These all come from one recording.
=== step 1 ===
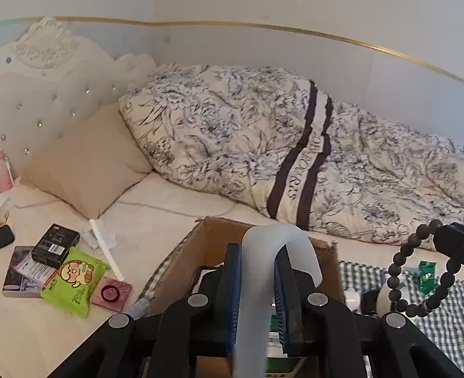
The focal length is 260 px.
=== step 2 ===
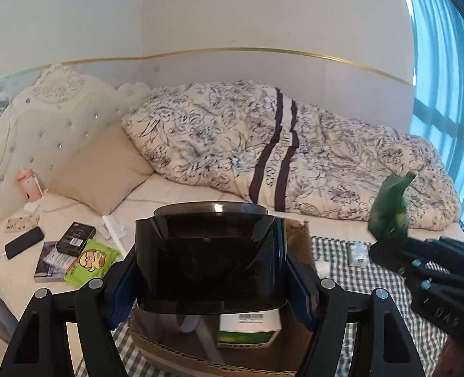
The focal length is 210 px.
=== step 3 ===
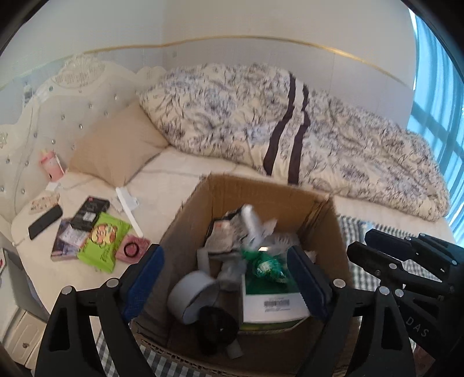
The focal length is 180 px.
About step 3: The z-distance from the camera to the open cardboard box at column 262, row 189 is 29 centimeters.
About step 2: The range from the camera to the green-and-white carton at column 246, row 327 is 24 centimeters.
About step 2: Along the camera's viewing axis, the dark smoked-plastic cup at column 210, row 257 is 8 centimeters out.
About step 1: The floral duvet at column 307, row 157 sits 83 centimeters from the camera.
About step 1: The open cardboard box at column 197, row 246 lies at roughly 39 centimeters from the camera.
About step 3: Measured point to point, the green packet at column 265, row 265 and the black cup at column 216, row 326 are 11 centimeters apart.
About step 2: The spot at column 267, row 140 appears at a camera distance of 83 centimeters.
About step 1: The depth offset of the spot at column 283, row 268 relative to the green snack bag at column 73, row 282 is -29 centimeters.
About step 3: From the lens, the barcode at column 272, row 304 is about 19 centimeters away.
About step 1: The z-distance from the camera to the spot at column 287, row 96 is 88 centimeters.
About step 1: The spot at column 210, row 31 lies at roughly 129 centimeters from the camera.
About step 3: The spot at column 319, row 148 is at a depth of 57 centimeters.
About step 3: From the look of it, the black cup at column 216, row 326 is 19 centimeters from the camera.
